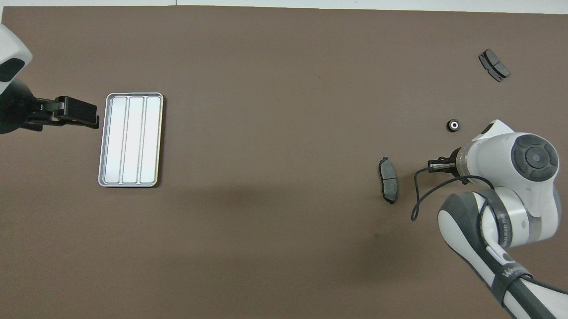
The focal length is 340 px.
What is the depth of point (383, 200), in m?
0.860
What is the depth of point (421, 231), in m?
0.852
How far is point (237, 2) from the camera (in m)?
0.931
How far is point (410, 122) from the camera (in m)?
0.890
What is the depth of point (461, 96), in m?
0.895
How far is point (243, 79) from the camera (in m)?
0.897
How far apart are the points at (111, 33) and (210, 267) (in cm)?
67.9
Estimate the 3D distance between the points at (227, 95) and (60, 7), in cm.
53.2
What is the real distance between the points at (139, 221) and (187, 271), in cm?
17.3
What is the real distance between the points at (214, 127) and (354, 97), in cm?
37.4
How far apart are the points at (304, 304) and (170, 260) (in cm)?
34.1
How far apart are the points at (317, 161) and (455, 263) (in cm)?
42.5
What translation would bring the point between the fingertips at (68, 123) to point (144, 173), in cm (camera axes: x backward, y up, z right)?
-30.7, -11.1, -3.4
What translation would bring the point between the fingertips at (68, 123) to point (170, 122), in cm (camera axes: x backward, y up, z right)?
-33.4, 2.0, 2.0
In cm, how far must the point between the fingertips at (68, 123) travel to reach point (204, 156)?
34.6
